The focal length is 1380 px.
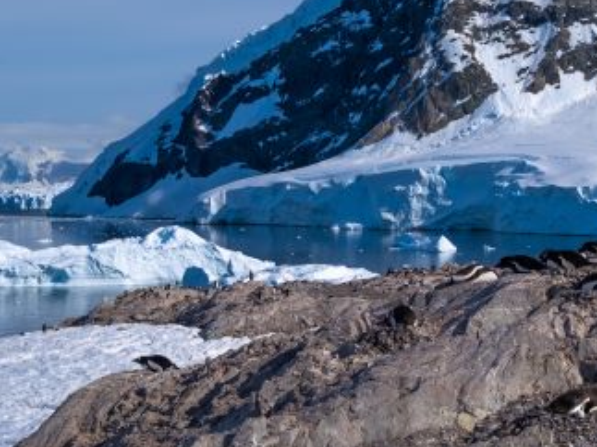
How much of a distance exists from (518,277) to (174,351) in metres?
7.68

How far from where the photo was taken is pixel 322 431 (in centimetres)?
892

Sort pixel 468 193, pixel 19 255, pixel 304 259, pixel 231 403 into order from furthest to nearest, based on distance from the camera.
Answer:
pixel 468 193
pixel 304 259
pixel 19 255
pixel 231 403

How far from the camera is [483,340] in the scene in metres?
9.67

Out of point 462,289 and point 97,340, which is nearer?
point 462,289

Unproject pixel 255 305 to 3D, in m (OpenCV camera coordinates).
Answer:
(-0.57, 1.12, 18.99)

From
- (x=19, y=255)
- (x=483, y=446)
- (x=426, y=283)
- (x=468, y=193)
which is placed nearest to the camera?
(x=483, y=446)

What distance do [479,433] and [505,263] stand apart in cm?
572

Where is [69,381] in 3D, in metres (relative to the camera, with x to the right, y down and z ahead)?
(-2.64, 1.82, 16.25)

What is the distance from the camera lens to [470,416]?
905 cm

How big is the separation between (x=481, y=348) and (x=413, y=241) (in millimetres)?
48443

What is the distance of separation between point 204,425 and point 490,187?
2410 inches

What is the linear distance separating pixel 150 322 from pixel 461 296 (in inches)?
402

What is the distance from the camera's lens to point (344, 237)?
230ft

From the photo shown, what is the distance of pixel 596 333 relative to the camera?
9556 mm

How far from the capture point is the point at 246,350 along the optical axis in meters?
11.5

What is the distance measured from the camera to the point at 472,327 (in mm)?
9864

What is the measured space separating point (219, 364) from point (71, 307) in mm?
27427

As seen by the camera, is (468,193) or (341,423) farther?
(468,193)

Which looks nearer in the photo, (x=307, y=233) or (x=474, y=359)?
(x=474, y=359)

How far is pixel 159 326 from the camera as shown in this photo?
1965cm

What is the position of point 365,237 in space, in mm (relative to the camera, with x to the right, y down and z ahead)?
(3356, 697, 69473)

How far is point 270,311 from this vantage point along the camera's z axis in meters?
18.5
